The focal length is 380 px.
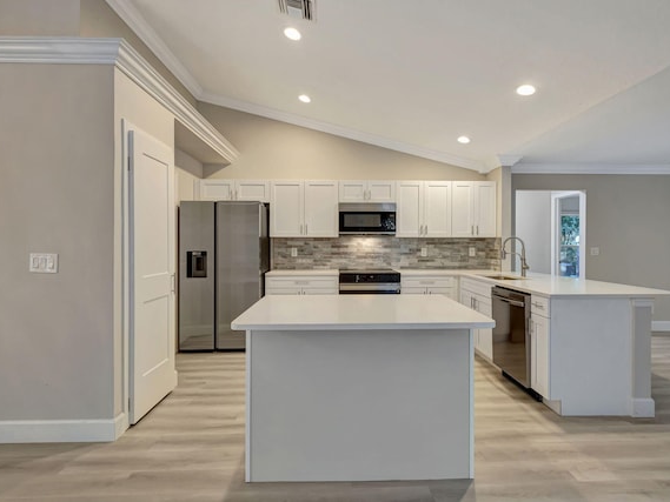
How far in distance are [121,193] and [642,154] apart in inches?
220

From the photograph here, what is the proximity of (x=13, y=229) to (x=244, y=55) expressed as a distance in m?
2.44

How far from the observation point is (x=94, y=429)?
2.44m

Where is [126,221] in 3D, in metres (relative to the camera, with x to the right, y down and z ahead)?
(-1.40, -0.20, 2.59)

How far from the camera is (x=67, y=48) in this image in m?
2.41

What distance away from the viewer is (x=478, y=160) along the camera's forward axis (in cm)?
510

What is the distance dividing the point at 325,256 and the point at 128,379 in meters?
3.04

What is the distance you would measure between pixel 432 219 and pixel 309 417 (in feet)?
11.8

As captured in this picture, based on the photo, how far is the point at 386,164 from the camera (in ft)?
17.1

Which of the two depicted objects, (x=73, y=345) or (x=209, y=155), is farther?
(x=209, y=155)

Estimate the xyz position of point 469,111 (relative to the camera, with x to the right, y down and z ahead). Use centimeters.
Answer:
(130, -136, 366)

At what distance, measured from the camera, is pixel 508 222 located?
4.84m

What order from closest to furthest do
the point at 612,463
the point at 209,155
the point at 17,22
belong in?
the point at 612,463 → the point at 17,22 → the point at 209,155

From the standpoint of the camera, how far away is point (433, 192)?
4.97 meters

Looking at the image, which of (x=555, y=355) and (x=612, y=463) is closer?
(x=612, y=463)

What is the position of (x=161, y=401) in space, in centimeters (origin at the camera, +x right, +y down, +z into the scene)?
(-138, 121, 308)

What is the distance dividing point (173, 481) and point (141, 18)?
3600 mm

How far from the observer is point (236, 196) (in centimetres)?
489

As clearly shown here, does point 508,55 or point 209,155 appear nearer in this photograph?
point 508,55

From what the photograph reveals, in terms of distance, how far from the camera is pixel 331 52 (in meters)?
3.20

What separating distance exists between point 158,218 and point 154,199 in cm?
15

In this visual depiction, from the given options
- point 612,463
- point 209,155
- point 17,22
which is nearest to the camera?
point 612,463

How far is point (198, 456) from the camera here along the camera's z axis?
2258 mm
